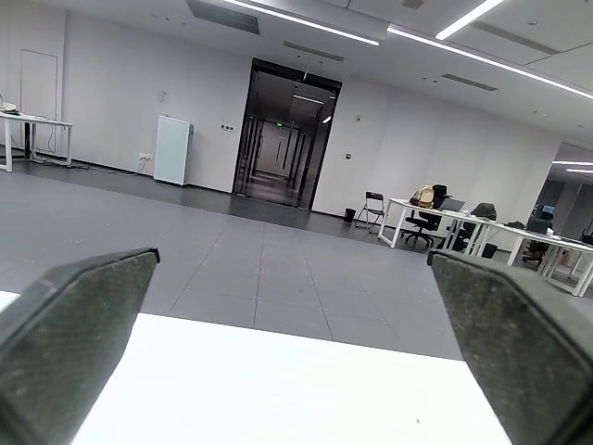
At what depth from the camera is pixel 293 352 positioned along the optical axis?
406 mm

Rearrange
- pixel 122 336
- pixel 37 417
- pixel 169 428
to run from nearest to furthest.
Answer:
pixel 37 417
pixel 122 336
pixel 169 428

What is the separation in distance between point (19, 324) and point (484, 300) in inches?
4.49

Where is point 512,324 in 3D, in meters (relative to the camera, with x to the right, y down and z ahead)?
(0.054, 0.021, 0.070)

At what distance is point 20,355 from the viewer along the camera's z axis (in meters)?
0.061

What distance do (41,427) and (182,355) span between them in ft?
1.045

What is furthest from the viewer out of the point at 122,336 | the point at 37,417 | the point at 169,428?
the point at 169,428

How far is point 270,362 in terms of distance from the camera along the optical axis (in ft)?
1.232

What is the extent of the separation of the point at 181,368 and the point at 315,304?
1634 millimetres

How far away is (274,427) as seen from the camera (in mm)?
296

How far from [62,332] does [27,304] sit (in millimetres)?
10

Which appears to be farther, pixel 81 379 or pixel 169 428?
pixel 169 428

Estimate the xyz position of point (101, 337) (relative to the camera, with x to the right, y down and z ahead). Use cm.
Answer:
(-5.7, 2.9, 8.2)

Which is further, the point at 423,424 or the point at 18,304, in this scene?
the point at 423,424

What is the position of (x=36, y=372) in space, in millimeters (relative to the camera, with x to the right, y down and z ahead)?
(-60, 31, 65)

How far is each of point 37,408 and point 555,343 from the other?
0.121 metres

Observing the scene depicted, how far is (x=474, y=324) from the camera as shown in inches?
3.19

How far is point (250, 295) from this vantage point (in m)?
1.845

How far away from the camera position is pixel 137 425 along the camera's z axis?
0.268 meters

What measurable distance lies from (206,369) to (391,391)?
0.805ft

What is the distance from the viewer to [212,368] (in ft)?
1.141

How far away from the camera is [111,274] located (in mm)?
84

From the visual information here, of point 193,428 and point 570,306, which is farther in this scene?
point 193,428
